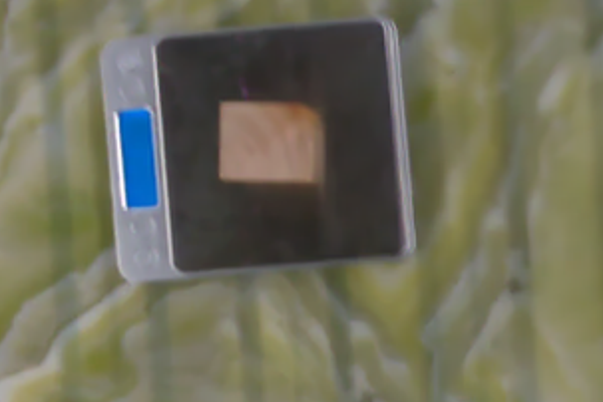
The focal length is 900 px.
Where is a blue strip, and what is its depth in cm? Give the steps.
Position in the image: (132, 118)
Opposite edges: (134, 109), (142, 208)
Apparent size = sqrt((142 - 134)^2 + (208 - 109)^2) = 99 px
True size: about 4.2 cm
Depth = focal length * true size / apparent size = 900 * 4.2 / 99 = 38.2 cm
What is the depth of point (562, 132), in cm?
38.8
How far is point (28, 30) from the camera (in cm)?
39.8
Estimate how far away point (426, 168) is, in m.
0.391
